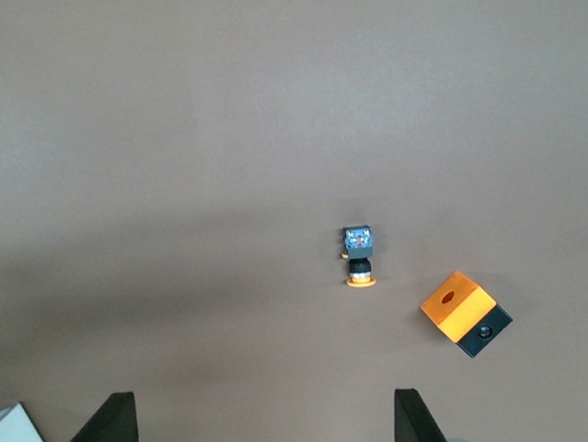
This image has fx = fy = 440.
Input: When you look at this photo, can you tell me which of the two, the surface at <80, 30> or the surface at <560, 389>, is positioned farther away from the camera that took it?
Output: The surface at <560, 389>.
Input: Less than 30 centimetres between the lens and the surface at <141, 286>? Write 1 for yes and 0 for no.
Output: 0
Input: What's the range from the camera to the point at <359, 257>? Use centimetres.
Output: 56.2 centimetres.
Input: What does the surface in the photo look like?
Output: It is a plain, smooth, greyish-brown surface.
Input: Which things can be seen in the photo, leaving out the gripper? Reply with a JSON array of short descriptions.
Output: ["orange and black block with a round hole", "small blue and black part with a yellow-orange rim", "corner of a pale object"]
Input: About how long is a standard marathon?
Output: About 42.2 km
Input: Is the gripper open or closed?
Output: Open
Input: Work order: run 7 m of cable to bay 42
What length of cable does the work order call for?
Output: The work order calls for 7 m of cable.
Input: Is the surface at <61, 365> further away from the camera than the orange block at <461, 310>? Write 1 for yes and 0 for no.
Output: 1
